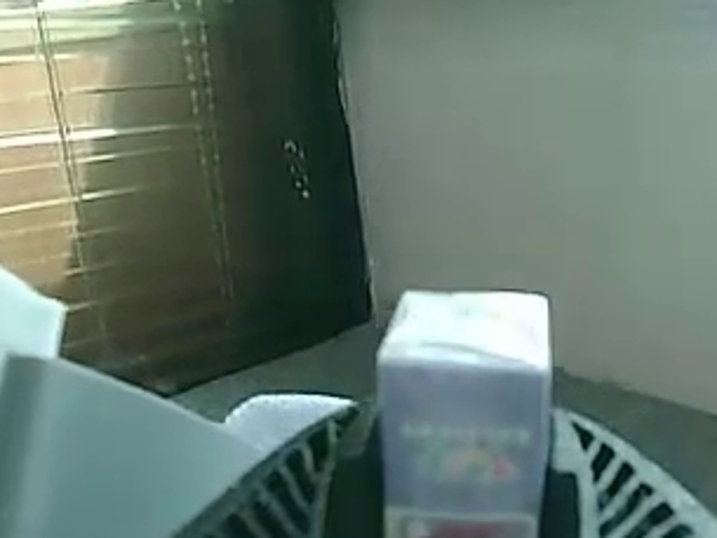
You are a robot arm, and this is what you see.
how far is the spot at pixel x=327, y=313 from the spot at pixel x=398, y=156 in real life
~14.2cm
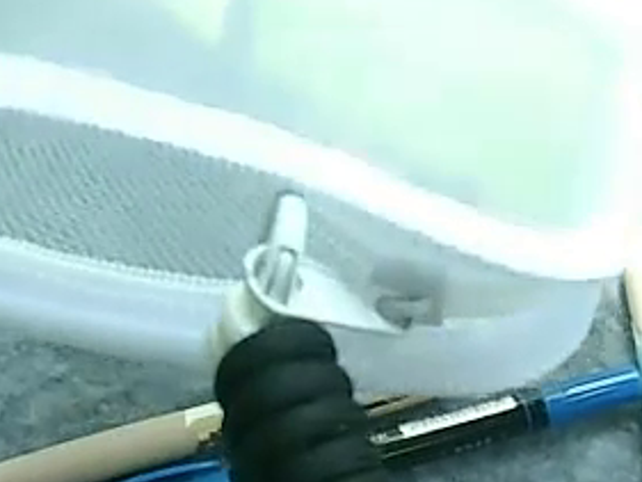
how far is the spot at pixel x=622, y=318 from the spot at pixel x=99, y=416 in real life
~13.2cm
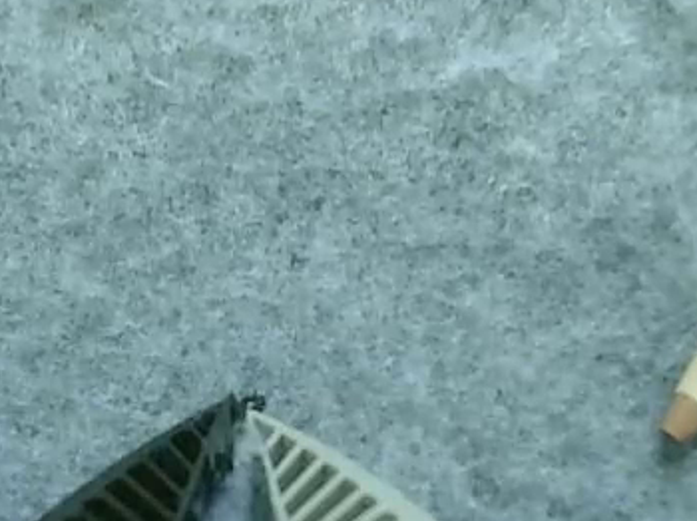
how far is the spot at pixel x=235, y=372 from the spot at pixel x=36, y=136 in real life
~4.7cm
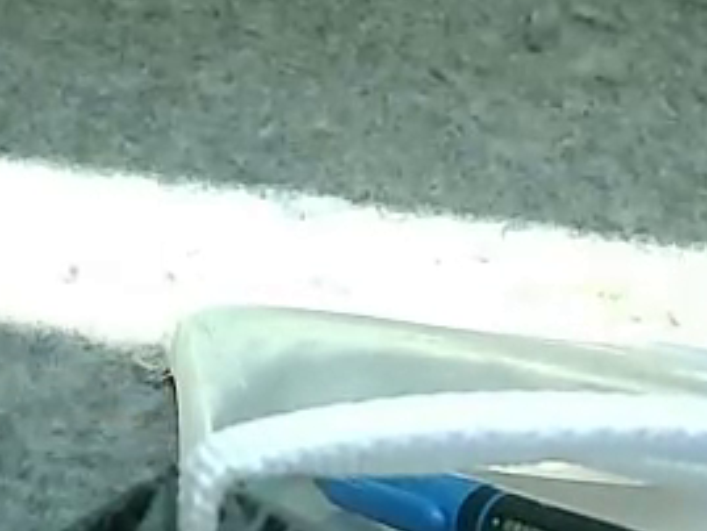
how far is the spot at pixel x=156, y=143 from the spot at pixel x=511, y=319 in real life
~10.3cm
